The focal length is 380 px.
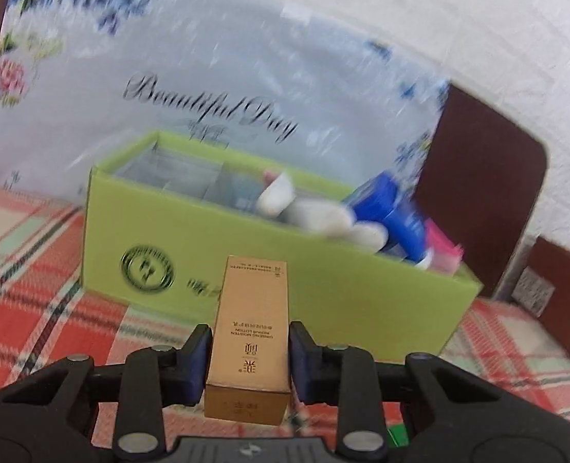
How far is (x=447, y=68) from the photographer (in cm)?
39.8

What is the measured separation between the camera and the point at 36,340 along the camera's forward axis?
7.14 inches

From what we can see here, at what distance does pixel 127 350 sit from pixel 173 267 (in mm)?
60

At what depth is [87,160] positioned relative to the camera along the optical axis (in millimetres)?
352

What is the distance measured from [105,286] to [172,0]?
0.881 feet

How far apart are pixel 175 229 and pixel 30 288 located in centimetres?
11.3

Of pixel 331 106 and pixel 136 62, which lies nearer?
pixel 136 62

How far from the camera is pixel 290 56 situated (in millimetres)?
346

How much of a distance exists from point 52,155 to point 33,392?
34.9cm

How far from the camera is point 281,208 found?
0.770 ft

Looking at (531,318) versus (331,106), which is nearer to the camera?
(331,106)

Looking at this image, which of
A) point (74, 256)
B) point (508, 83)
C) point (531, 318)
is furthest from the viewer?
point (531, 318)

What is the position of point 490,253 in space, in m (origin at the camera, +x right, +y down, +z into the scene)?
(0.288, 0.029, 0.478)

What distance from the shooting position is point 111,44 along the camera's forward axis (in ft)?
1.015

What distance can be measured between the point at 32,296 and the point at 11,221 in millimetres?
113

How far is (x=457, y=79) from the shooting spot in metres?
0.405

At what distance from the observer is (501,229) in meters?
0.467

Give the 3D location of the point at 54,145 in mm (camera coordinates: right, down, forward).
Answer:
(-237, -92, 337)

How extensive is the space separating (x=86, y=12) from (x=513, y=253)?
2.010 feet

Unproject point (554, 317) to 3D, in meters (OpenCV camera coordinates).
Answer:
(0.389, 0.119, 0.435)

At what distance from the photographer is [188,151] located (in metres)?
0.357

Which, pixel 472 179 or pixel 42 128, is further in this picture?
pixel 472 179

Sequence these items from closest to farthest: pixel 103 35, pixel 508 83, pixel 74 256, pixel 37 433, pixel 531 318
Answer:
pixel 37 433
pixel 74 256
pixel 103 35
pixel 508 83
pixel 531 318
